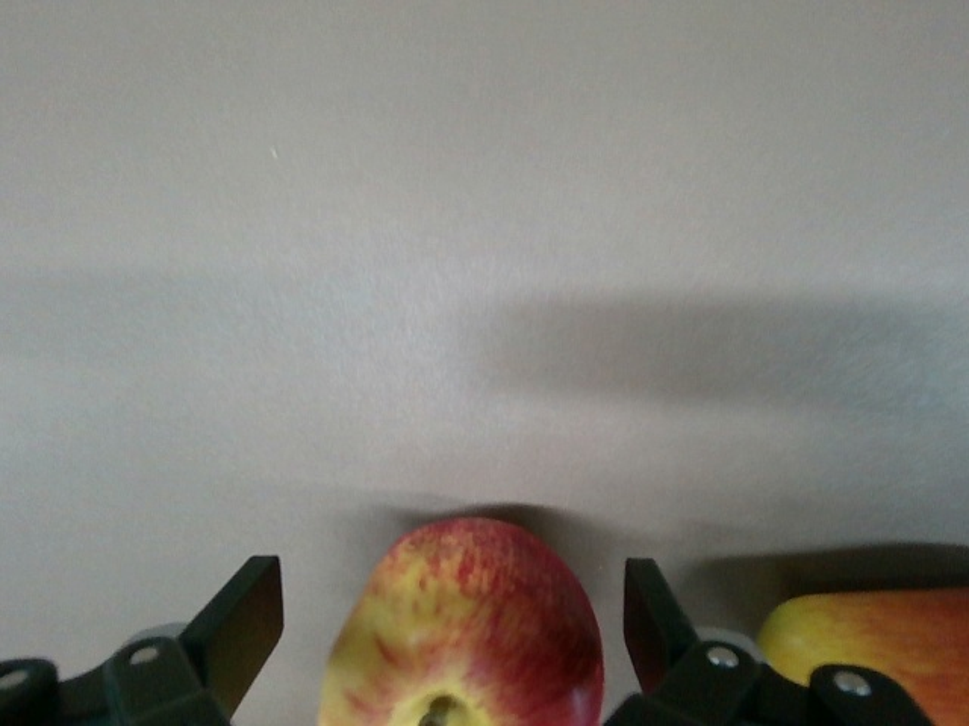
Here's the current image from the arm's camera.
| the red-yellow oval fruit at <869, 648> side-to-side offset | Right 9.8 centimeters. |
